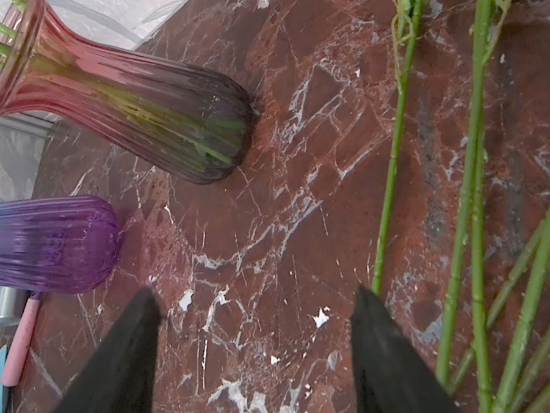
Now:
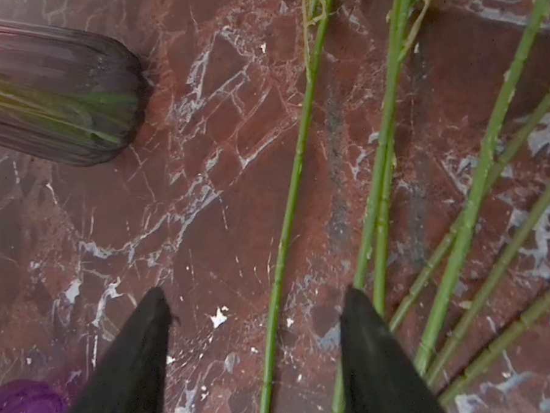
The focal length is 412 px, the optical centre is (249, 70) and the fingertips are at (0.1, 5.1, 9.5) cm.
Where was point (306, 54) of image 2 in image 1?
[397, 73]
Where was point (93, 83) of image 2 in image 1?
[213, 108]
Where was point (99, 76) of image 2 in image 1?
[217, 103]
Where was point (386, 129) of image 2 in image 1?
[475, 126]
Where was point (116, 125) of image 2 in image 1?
[228, 146]
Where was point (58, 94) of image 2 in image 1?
[185, 114]
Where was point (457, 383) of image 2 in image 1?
out of view
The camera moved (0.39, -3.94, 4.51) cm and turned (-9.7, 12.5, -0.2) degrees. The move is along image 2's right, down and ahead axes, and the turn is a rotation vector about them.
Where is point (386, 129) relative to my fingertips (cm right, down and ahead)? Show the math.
Same point in image 1: (475, 126)
Lens distortion: small
Corrected for the turn = (475, 126) rotated by (9.7, -12.5, 0.2) degrees = (368, 54)
Disparity in y = 54 − 129 = -75 px
Pixels from centre = 54 − 70 = -16 px
Depth = (focal length × move down − pixels from centre × move ahead) / disparity = (412 × (-3.94) − (-16) × 4.51) / (-75) = (-1623.28 − (-72.16)) / (-75) = -1551.12 / (-75) = 20.7 cm
Right of the camera ≈ 6.9 cm
Down from the camera ≈ 2.8 cm
Offset = (right, down, depth) − fingertips = (6.9, 2.8, 20.7) − (0.1, 5.1, 9.5) = (6.8, -2.3, 11.2) cm
Is that point where the fingertips would close? no
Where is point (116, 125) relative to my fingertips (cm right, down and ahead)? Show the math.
Same point in image 1: (228, 146)
Lens distortion: small
Corrected for the turn = (228, 146) rotated by (9.7, -12.5, 0.2) degrees = (136, 76)
Disparity in y = 76 − 125 = -49 px
Pixels from centre = 76 − 70 = 6 px
Depth = (focal length × move down − pixels from centre × move ahead) / disparity = (412 × (-3.94) − 6 × 4.51) / (-49) = (-1623.28 − 27.06) / (-49) = -1650.34 / (-49) = 33.7 cm
Right of the camera ≈ -10.9 cm
Down from the camera ≈ 4.2 cm
Offset = (right, down, depth) − fingertips = (-10.9, 4.2, 33.7) − (0.1, 5.1, 9.5) = (-11.0, -0.9, 24.2) cm
Is that point where the fingertips would close? no
